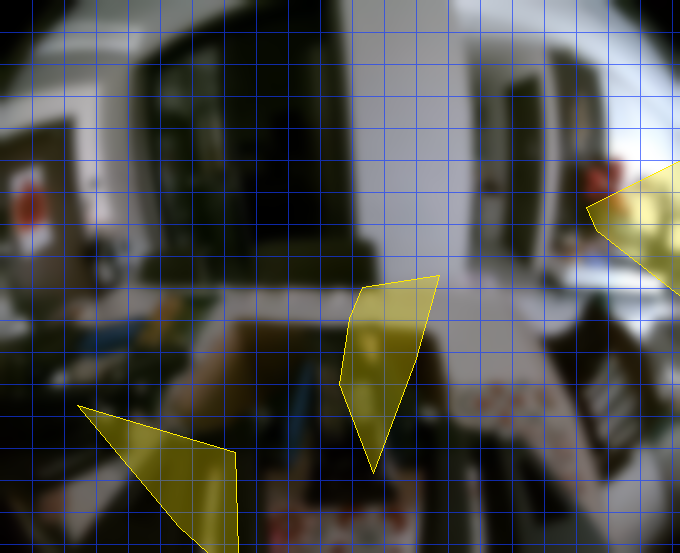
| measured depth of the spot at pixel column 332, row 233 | 5.2 feet |
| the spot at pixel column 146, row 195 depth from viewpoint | 4.9 feet |
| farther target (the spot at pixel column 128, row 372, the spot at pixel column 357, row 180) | the spot at pixel column 357, row 180 |
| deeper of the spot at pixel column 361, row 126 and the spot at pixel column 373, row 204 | the spot at pixel column 373, row 204 |
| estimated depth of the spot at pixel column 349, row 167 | 4.1 feet |
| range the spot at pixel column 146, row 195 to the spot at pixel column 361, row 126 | 5.2 feet |
